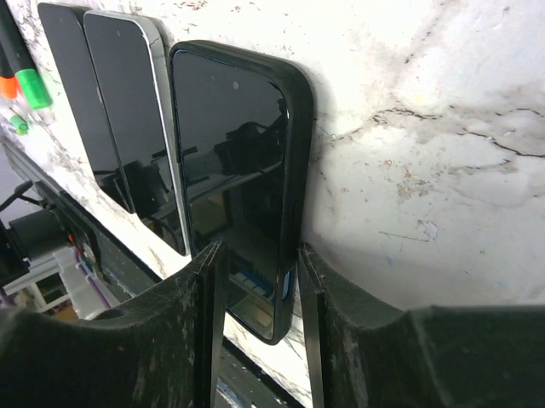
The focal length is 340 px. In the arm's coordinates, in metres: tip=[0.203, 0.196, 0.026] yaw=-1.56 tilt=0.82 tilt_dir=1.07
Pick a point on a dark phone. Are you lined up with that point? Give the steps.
Dark phone: pixel (61, 20)
Spot straight below the gripper: (264, 248)
Gap right in the image ≈ -0.168 m
Gap up in the image ≈ 0.095 m
Image right, in the arm's axes = (cos(yaw), sin(yaw)) = (cos(-1.56), sin(-1.56)) = (0.011, -1.000)
Image up, in the arm's axes = (-sin(yaw), cos(yaw)) = (1.000, 0.011)
Move = gap right * image right + gap up * image up = -0.168 * (0.011, -1.000) + 0.095 * (1.000, 0.011) = (0.093, 0.169) m
Target = tip + move = (0.203, 0.196) + (0.093, 0.169) = (0.296, 0.365) m
Distance to move = sqrt(0.093^2 + 0.169^2) = 0.193 m
Lined up (within 0.02 m)? 0.193 >= 0.02, so no
